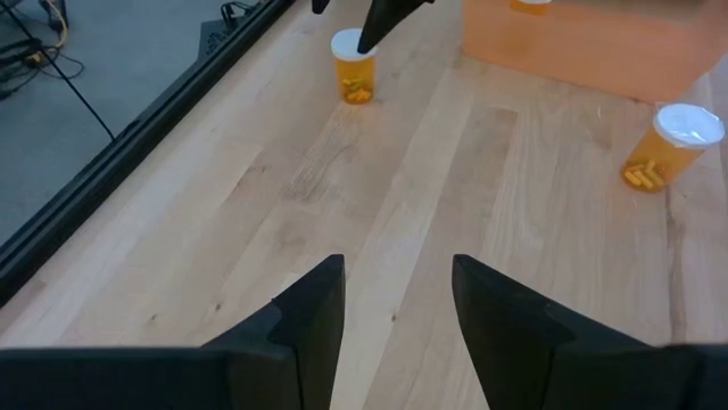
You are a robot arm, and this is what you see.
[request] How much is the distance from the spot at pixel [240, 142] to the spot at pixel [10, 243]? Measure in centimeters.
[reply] Estimated: 21.3 centimeters.
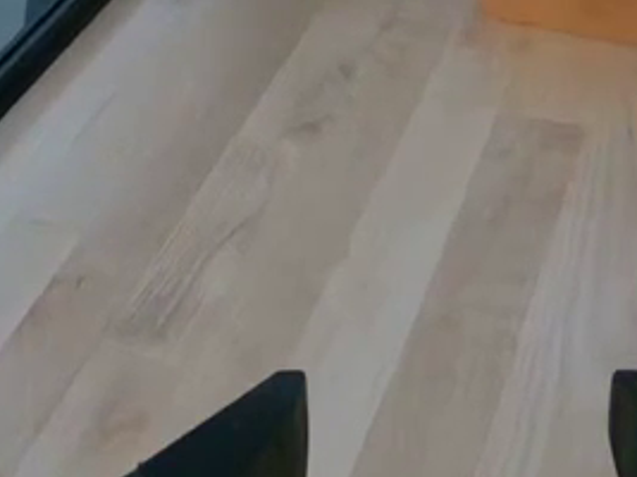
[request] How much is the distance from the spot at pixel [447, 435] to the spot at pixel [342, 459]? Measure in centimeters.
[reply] Estimated: 4.3 centimeters.
